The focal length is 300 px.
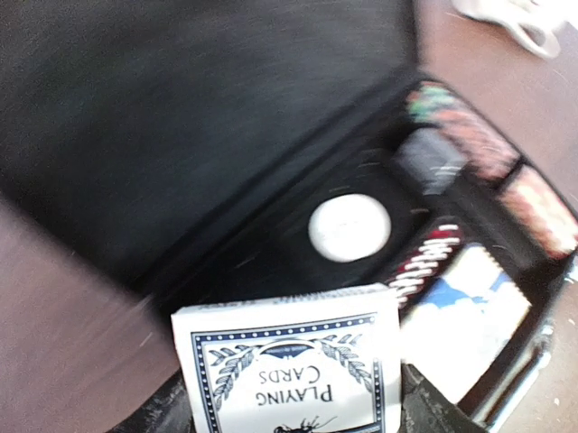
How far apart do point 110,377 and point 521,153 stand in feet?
1.232

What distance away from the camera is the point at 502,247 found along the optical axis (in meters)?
0.205

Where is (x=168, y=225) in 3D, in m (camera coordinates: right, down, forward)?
(-0.076, 0.000, 0.170)

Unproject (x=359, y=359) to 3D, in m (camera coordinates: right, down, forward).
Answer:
(0.018, 0.038, 0.079)

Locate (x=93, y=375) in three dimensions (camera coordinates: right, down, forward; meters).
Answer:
(-0.166, 0.123, 0.189)

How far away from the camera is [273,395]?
0.074 metres

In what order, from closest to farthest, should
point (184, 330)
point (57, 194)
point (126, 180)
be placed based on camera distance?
point (184, 330), point (57, 194), point (126, 180)

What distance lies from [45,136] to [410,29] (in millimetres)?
261

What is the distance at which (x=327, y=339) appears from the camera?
79 millimetres

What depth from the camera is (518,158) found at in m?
0.192

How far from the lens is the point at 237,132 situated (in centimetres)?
16.7

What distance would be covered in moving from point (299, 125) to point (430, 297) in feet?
0.461

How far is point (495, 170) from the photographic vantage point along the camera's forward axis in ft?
0.632

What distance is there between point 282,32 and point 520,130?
0.864 ft

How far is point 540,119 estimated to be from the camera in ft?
0.833

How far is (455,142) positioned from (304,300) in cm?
19.2

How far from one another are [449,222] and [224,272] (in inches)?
6.21

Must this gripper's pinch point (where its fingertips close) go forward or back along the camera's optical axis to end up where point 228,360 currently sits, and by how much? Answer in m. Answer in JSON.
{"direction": "back", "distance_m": 0.018}

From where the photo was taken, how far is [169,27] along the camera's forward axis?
109 mm

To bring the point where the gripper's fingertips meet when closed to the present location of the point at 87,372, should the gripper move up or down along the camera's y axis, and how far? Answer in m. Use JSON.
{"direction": "down", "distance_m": 0.068}

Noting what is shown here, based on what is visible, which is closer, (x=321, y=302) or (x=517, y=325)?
(x=321, y=302)

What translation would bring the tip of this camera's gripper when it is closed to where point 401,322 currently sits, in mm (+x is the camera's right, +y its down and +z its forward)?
(63, 7, 80)

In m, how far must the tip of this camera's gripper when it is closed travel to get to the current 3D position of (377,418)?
0.029

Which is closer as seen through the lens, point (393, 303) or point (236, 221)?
point (393, 303)

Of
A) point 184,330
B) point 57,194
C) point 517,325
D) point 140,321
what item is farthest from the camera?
point 140,321

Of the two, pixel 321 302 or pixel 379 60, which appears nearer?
pixel 321 302

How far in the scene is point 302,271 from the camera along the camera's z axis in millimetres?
192
